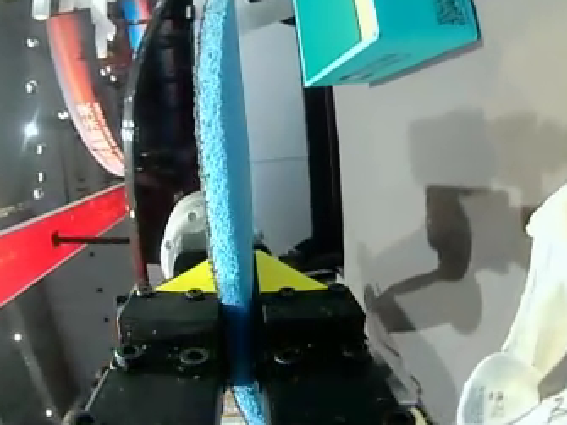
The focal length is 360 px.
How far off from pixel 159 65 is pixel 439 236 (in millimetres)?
2472

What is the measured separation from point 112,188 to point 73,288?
2.16 m

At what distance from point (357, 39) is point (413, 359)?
0.65 m

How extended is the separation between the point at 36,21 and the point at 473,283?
714.5 cm

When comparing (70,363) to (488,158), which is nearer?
(488,158)

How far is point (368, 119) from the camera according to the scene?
74.1 cm

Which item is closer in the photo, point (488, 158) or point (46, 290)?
point (488, 158)

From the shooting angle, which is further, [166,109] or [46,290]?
[46,290]

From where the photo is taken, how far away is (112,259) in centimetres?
609.4

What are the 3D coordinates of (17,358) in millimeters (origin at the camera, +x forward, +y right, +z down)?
(4865, -4550, 3034)

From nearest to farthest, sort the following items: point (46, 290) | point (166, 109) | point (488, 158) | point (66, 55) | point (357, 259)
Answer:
1. point (488, 158)
2. point (357, 259)
3. point (166, 109)
4. point (66, 55)
5. point (46, 290)

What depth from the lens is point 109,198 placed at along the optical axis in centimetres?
644.5

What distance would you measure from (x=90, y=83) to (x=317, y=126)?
15.824 ft

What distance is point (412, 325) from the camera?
0.64 m

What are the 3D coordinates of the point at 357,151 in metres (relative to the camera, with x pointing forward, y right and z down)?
(0.834, 0.178, -0.139)

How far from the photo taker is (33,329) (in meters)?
5.24

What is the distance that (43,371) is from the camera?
5.42 m

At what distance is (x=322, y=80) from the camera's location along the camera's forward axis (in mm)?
581

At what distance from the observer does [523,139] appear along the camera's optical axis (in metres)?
0.31

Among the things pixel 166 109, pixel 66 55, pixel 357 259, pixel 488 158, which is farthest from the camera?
pixel 66 55

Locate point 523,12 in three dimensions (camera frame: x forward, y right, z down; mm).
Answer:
(257, 249, -174)

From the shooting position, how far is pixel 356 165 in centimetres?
87.0

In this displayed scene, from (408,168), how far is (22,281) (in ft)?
21.14
